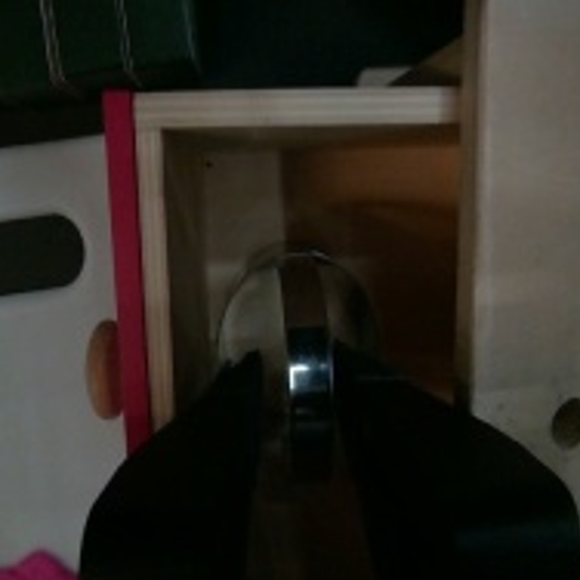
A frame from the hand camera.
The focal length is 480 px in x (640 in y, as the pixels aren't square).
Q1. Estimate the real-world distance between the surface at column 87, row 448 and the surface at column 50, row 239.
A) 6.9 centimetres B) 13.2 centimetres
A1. A) 6.9 centimetres

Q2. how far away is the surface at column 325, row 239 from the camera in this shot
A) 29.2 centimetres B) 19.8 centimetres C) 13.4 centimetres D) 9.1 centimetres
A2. B) 19.8 centimetres

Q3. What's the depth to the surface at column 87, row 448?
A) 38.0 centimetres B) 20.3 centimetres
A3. B) 20.3 centimetres

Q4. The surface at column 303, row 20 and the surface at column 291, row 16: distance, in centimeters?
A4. 0.5 centimetres

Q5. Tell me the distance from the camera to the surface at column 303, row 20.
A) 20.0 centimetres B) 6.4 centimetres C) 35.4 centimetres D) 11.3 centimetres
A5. A) 20.0 centimetres

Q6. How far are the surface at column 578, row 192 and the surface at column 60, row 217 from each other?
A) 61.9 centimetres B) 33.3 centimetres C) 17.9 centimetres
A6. C) 17.9 centimetres

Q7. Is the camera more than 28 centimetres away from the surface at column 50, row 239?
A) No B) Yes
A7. A) No

